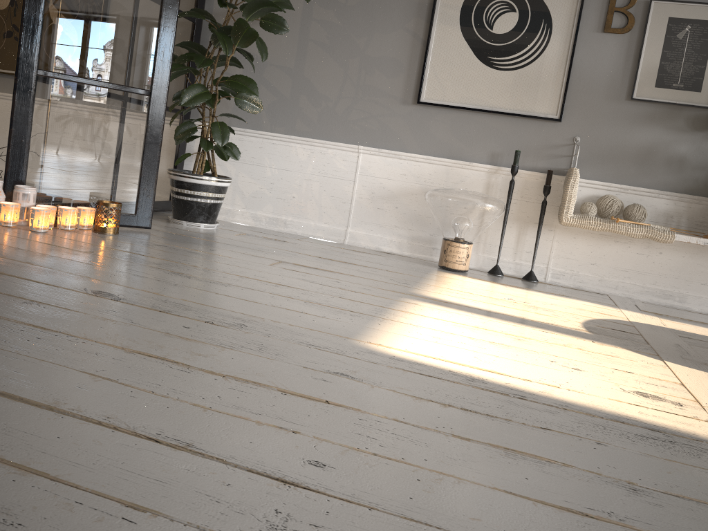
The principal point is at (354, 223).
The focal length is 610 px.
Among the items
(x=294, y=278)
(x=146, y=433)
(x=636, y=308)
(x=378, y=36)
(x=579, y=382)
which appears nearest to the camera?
(x=146, y=433)

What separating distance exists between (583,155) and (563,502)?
2.69 metres

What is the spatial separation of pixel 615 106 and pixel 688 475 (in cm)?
256

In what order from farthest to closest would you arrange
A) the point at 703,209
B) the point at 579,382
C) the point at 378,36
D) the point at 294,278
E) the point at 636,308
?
the point at 378,36
the point at 703,209
the point at 636,308
the point at 294,278
the point at 579,382

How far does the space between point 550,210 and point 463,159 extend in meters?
0.56

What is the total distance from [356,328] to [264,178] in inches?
87.5

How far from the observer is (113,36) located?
9.17 feet

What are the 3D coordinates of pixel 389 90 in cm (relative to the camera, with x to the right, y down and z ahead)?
(21, -79, 362)

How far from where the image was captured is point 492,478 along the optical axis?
100 cm

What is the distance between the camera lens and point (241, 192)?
3.90 metres

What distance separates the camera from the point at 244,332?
1.58 meters

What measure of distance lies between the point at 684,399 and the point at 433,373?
687 mm

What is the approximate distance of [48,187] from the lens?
9.07 ft

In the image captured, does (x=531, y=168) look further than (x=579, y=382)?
Yes

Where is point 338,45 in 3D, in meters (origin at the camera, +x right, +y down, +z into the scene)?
(-0.09, -1.07, 3.69)

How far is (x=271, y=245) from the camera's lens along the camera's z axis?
3172mm

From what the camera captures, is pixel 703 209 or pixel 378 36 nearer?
pixel 703 209

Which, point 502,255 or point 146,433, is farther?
point 502,255

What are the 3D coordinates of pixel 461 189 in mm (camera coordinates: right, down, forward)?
(584, -188, 3323)

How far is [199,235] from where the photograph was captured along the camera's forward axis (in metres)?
3.12

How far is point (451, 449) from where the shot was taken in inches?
42.8

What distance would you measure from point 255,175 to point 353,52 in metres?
0.97

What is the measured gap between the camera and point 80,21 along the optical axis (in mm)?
2722
